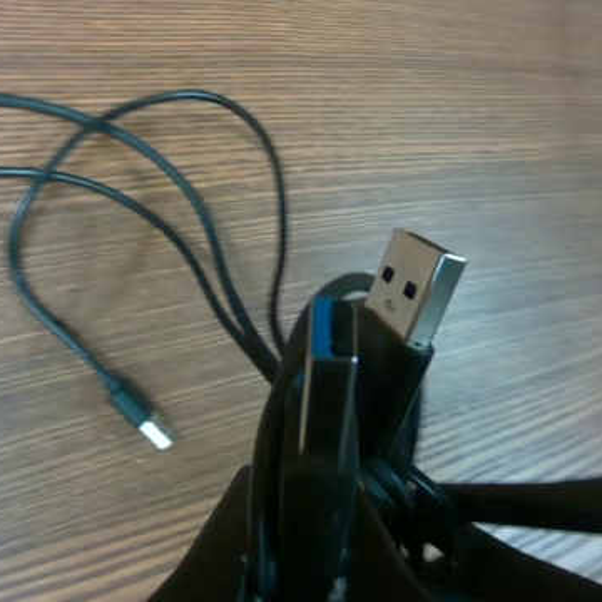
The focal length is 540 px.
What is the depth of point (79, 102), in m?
0.208
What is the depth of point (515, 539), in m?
0.285
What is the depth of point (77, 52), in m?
0.209
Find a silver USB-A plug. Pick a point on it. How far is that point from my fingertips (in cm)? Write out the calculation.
Where the fingertips would meet: pixel (293, 494), depth ~ 9.5 cm
Silver USB-A plug: pixel (418, 276), depth ~ 12.8 cm
Forward = object depth - fingertip depth = 12.8 - 9.5 = 3.3 cm
Right of the fingertips ~ 2.9 cm
Down from the fingertips ~ -4.0 cm
Total distance = sqrt(forward**2 + right**2 + down**2) = sqrt(3.3**2 + 2.9**2 + (-4.0)**2) = 5.9 cm
